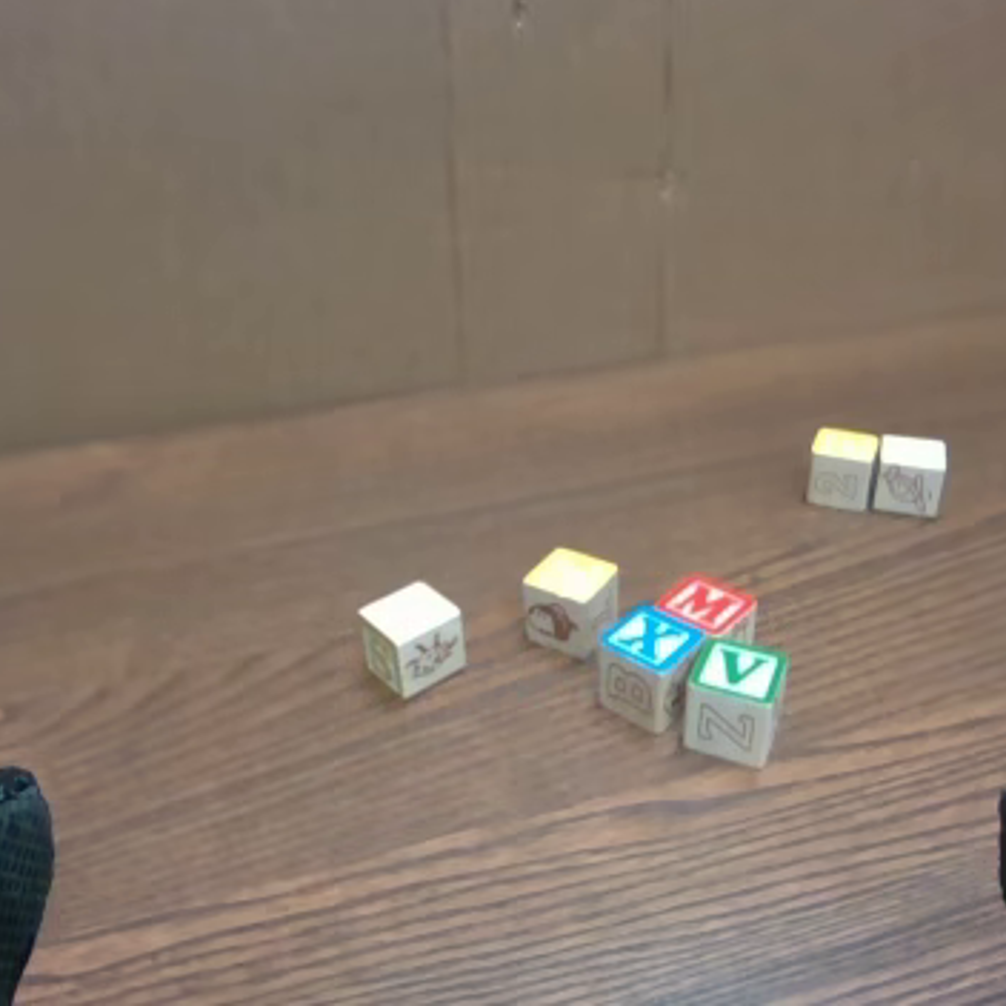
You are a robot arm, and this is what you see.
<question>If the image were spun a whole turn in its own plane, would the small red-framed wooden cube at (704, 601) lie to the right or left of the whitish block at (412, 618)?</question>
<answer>right</answer>
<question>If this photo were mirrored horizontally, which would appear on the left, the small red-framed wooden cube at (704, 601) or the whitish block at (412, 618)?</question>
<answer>the small red-framed wooden cube</answer>
